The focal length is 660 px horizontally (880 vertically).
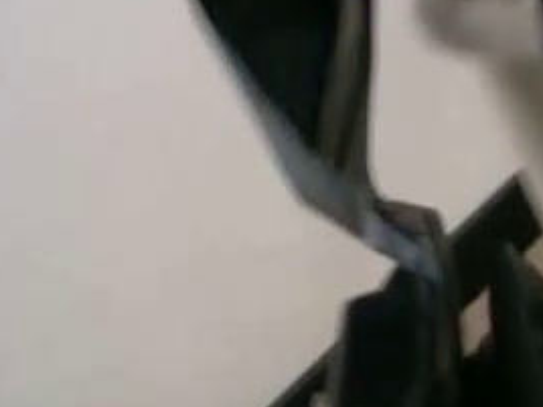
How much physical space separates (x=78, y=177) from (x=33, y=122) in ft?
0.12

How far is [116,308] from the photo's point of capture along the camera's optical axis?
1.641 feet

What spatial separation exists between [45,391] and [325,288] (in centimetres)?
20.9

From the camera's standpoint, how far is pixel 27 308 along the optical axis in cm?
49.2

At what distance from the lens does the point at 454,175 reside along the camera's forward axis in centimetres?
51.6

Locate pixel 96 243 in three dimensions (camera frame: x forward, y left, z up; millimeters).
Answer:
(489, 117, -22)

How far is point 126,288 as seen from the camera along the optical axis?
49.8cm

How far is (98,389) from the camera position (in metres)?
0.51

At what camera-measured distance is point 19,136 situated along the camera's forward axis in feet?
1.53

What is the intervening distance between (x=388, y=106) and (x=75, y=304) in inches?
9.77

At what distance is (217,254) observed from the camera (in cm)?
50.2

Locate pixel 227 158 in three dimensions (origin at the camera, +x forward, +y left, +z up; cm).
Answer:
(48.8, 2.8, 2.3)

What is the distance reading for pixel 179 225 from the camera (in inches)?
19.43

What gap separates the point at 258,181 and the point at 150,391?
0.15 meters

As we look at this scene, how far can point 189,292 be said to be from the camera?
505 mm

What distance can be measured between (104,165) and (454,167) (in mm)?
257

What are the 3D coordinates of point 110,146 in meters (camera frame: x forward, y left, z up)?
(0.476, 0.103, 0.027)

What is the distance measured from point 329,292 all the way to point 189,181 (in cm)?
12.4
